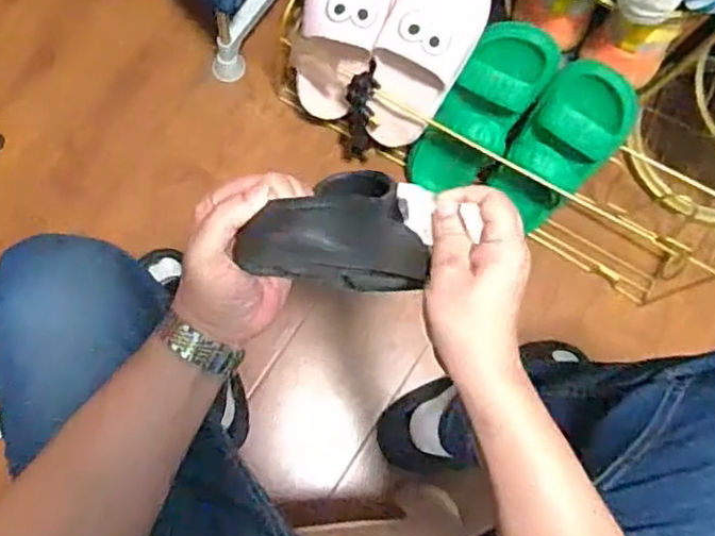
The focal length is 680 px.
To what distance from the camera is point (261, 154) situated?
985 mm

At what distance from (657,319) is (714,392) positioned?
472 millimetres

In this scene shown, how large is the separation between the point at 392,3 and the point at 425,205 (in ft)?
1.41

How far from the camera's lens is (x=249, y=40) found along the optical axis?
102.6cm

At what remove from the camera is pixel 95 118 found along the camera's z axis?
3.193 feet

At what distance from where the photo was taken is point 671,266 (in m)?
1.02

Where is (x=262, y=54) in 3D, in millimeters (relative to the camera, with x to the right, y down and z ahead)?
(-147, -326, 1021)

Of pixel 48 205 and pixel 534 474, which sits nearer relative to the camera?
pixel 534 474

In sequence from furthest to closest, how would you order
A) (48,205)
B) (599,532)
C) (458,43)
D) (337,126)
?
(337,126) > (48,205) > (458,43) > (599,532)

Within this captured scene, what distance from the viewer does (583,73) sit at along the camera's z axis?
2.759 ft

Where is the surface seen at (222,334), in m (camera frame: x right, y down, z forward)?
(-0.090, 0.044, 0.447)

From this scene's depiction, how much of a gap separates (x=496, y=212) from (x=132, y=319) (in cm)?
28.0

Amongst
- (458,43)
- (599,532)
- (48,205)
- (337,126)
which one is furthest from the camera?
(337,126)

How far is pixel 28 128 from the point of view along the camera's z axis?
952 mm

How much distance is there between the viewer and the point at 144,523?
1.441ft

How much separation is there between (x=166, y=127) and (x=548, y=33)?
0.54m

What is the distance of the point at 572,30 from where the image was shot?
853 mm

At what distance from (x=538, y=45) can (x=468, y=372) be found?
518mm

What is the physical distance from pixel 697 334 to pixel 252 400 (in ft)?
2.02

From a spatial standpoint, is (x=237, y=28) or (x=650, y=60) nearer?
(x=650, y=60)

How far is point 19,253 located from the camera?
1.562 ft

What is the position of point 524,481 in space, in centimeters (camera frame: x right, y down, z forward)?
(9.8, 12.9, 43.6)

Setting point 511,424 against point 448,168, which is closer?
point 511,424
